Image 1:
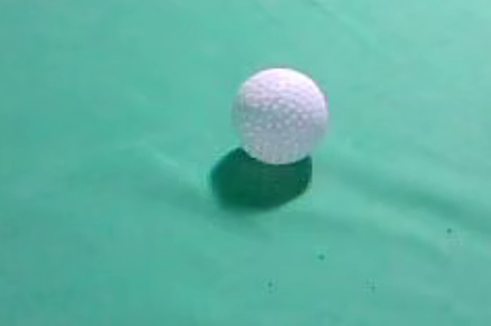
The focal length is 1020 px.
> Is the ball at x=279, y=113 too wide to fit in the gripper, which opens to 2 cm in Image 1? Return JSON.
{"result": true}
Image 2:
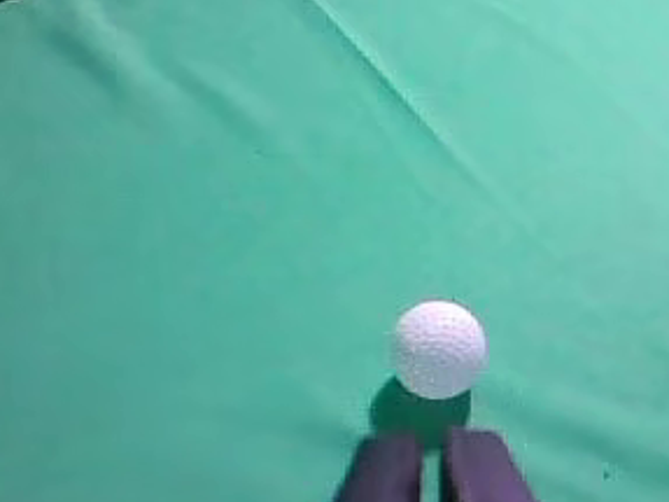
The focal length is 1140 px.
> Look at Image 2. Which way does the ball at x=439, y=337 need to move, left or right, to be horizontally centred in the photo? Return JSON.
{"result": "left"}
